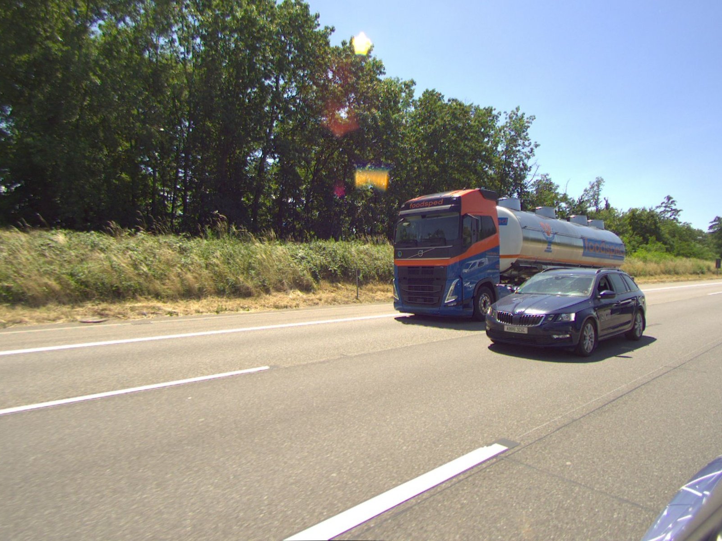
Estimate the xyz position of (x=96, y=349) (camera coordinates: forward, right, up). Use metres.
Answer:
(7.66, -4.66, -1.34)

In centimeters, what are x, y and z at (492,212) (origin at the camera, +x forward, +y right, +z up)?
(1302, 373, 160)

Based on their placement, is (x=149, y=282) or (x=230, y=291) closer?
(x=149, y=282)

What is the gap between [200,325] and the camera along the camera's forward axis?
1108 centimetres

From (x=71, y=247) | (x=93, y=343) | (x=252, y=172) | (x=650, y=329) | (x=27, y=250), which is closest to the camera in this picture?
(x=93, y=343)

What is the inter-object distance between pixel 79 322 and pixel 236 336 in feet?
16.7

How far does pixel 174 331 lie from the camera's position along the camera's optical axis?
10.0 meters

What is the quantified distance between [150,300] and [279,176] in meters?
25.1

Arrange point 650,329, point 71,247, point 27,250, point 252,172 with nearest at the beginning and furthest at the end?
1. point 650,329
2. point 27,250
3. point 71,247
4. point 252,172

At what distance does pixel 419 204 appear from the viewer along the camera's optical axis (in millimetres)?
13125

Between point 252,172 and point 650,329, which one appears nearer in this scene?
point 650,329

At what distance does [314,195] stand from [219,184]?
37.7ft

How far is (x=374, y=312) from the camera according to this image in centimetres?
1455

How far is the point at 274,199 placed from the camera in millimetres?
36623

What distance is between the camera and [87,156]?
19.5 metres

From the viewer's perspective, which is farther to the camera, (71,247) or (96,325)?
(71,247)

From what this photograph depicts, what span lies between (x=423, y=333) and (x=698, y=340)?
214 inches

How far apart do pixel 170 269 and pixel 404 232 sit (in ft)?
26.1

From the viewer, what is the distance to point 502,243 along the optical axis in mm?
13300

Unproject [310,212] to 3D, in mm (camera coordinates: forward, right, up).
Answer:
(39712, -4491, 4960)

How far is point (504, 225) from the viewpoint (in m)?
13.5

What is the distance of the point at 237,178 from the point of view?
29.1 metres

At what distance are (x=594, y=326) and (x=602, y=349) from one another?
61 centimetres
